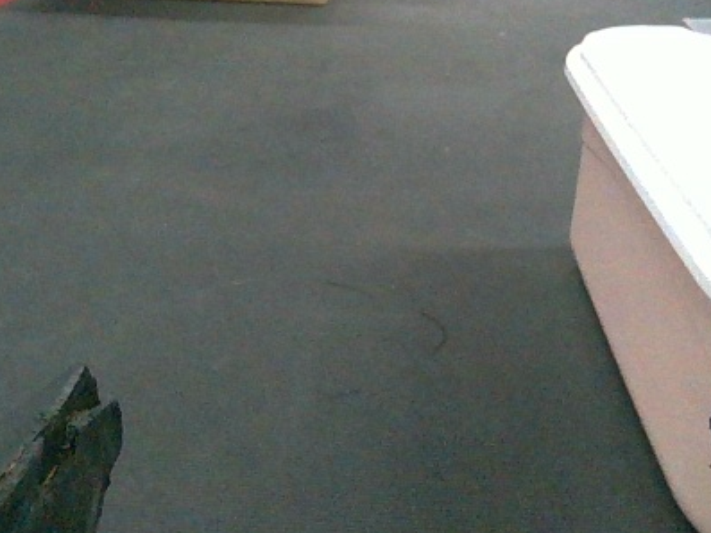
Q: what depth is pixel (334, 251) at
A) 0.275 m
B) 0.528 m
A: B
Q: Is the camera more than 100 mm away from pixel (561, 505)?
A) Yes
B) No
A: A
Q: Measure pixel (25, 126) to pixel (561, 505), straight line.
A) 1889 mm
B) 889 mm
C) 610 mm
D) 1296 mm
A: C
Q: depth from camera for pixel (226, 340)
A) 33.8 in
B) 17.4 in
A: B
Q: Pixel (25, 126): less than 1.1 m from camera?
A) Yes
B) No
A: A
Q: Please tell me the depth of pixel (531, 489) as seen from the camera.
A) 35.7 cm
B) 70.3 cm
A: A
